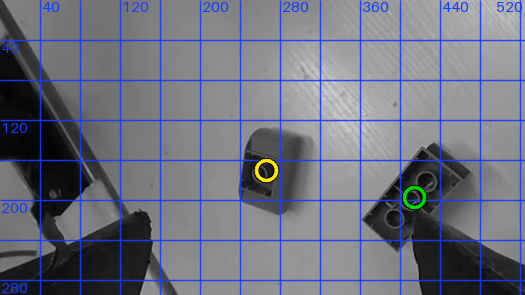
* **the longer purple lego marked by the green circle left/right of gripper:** Right.
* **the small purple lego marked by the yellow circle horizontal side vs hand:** Left.
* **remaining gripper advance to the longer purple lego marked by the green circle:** 4 inches.
